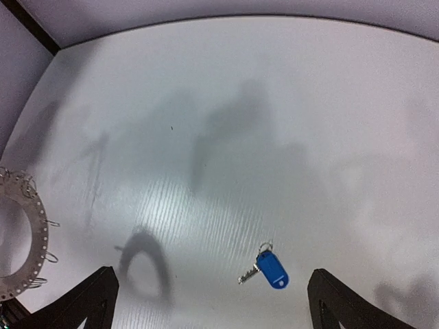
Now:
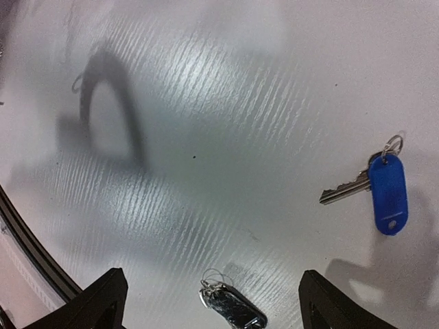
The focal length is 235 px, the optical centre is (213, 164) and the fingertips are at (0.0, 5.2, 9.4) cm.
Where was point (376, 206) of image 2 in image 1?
[268, 277]
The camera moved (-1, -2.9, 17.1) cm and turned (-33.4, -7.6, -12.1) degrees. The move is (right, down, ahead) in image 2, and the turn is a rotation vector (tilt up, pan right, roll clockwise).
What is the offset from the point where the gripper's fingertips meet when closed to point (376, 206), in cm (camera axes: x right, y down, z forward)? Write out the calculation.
Match in image 1: (268, 277)
Lens distortion: too large to triangulate
Depth by eye: about 10.5 cm
Right of the camera: about 8.8 cm
Down from the camera: about 2.3 cm
Offset = (right, down, depth) - fingertips = (8.8, 2.3, 10.5) - (0.0, 5.2, 9.4) = (8.8, -2.9, 1.1) cm
Between the fingers? no
